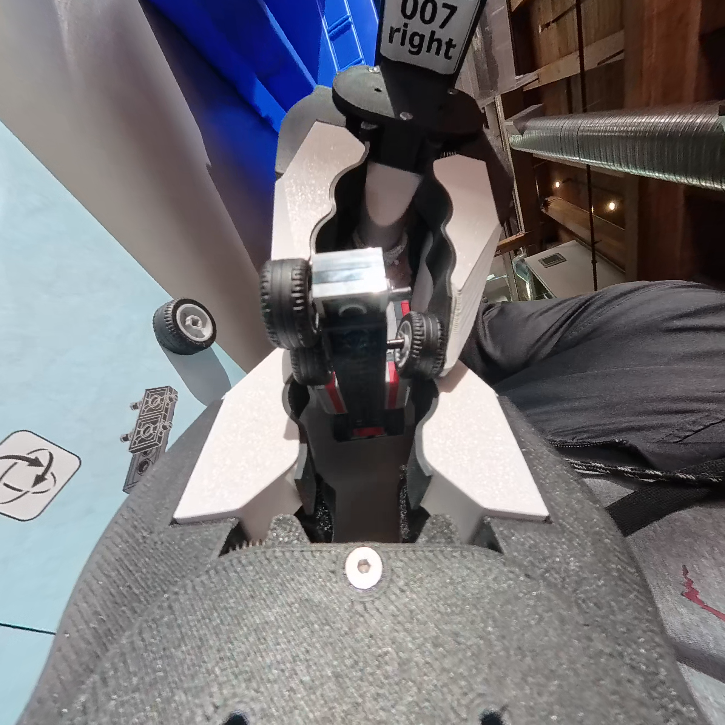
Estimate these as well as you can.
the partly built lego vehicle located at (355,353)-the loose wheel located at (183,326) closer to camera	the partly built lego vehicle
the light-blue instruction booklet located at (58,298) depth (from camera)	8.7 centimeters
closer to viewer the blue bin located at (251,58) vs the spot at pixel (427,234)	the spot at pixel (427,234)
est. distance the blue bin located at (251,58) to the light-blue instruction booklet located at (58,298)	18.8 centimeters
